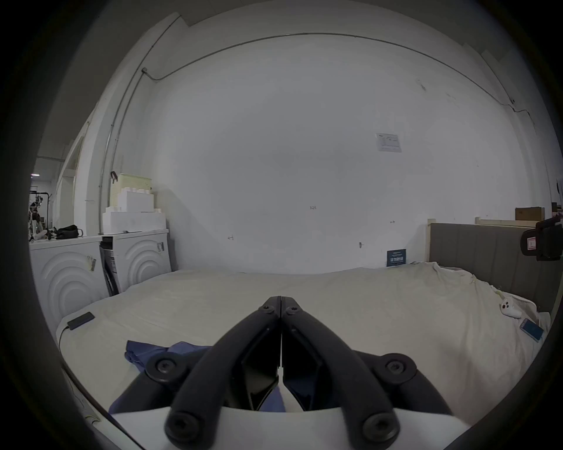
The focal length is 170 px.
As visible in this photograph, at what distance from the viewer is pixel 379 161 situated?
3.511ft

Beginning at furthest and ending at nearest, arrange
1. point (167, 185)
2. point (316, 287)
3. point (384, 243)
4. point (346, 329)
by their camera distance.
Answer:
point (167, 185) > point (384, 243) > point (316, 287) > point (346, 329)

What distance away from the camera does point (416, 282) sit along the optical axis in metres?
0.67

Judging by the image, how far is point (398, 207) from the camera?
3.474 ft

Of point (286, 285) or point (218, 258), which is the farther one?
point (218, 258)

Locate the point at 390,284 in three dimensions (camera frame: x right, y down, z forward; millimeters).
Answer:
(575, 316, 725)

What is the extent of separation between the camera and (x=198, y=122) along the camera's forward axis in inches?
51.17

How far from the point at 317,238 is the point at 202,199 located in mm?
992

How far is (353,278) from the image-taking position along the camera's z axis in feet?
2.99

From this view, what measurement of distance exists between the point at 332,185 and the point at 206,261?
1.19 metres

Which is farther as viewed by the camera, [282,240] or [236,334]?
[282,240]

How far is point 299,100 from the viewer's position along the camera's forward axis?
1142 millimetres

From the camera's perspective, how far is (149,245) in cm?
101.8

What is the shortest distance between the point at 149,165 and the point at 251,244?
5.039ft

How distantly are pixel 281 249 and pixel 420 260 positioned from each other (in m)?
1.16

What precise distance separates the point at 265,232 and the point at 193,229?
0.66 m

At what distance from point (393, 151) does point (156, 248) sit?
205.8 cm

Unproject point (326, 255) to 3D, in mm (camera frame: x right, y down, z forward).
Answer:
(318, 217, 1154)

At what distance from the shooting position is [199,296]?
0.72 m

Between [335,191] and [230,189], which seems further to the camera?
[230,189]

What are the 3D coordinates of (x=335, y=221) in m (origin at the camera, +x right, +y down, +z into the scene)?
(0.381, -0.032, 1.141)

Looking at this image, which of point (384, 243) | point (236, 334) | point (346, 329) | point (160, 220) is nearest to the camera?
point (236, 334)

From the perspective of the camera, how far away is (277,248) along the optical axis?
1209 mm
